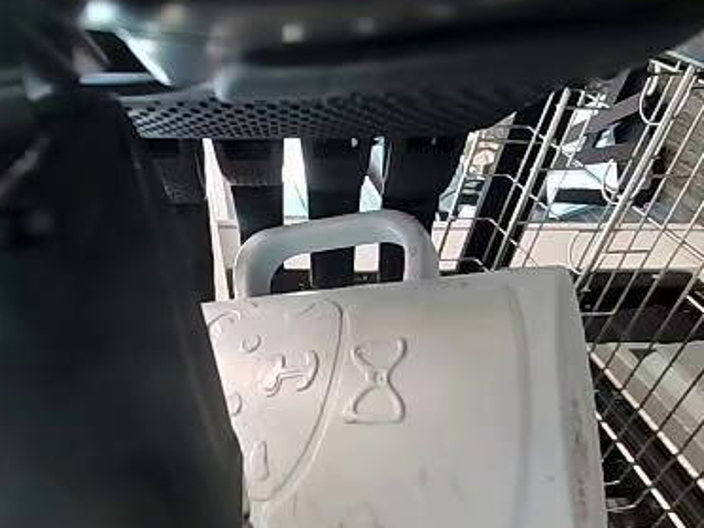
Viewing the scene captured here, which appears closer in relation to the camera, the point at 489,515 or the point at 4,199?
the point at 4,199

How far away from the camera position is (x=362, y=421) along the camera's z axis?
0.307 feet

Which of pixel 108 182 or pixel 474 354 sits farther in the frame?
pixel 474 354

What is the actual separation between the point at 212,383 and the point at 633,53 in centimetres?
5.8

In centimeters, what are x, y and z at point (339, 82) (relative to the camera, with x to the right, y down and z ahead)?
(-0.2, -2.1, 6.8)

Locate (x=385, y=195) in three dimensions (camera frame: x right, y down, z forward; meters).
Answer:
(0.008, -0.017, 0.149)

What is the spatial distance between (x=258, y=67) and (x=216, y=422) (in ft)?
0.132

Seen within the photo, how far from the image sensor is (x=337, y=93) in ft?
0.238

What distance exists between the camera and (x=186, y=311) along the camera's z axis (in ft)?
0.197

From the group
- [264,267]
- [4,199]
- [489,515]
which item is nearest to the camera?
[4,199]

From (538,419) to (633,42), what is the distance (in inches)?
2.10

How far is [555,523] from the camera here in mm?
84

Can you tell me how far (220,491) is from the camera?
0.209ft

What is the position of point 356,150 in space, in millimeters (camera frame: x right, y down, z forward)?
(0, -25, 129)

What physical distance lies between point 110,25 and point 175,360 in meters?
0.033

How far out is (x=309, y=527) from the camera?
88 millimetres

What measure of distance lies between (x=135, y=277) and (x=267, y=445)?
51mm

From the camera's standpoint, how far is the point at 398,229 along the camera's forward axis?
13.9 cm

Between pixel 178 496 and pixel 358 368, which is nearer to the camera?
pixel 178 496

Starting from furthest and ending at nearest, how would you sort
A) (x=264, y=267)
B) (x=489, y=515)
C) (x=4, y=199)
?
1. (x=264, y=267)
2. (x=489, y=515)
3. (x=4, y=199)

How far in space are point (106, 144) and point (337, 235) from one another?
0.304 feet

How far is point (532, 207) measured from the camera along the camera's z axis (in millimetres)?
628

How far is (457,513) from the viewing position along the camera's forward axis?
0.283 feet
